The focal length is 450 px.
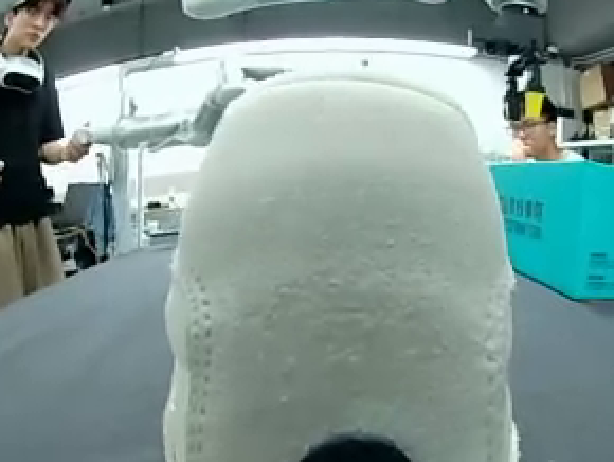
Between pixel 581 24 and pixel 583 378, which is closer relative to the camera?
pixel 583 378

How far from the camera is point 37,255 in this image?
51.74 inches

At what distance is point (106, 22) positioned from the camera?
4.625m

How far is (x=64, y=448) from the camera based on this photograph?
165 millimetres

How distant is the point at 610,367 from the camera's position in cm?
22.1

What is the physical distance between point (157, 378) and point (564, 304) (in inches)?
14.03

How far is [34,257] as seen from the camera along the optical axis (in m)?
1.303

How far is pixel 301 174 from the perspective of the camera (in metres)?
0.071

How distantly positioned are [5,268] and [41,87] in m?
0.622

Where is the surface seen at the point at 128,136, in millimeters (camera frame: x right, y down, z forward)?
(-794, -462, 1876)

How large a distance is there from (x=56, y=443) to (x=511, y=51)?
722mm

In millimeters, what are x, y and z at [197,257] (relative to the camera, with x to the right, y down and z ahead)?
(-18, 4, 72)

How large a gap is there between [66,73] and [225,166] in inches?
228.43

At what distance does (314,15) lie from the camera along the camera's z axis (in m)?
4.671

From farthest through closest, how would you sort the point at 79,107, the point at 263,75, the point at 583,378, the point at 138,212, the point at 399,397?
1. the point at 79,107
2. the point at 138,212
3. the point at 263,75
4. the point at 583,378
5. the point at 399,397

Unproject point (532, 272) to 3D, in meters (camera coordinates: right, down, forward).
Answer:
(0.261, 0.037, 0.471)

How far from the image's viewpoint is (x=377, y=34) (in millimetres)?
4692

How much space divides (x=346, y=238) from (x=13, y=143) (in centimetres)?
149.3

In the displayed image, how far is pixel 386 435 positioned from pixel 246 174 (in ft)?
0.154

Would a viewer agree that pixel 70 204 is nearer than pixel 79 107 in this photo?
Yes

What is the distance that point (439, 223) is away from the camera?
0.068 m

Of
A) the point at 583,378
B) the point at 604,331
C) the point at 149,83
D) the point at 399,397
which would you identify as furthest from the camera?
the point at 149,83

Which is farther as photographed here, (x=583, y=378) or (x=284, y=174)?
(x=583, y=378)
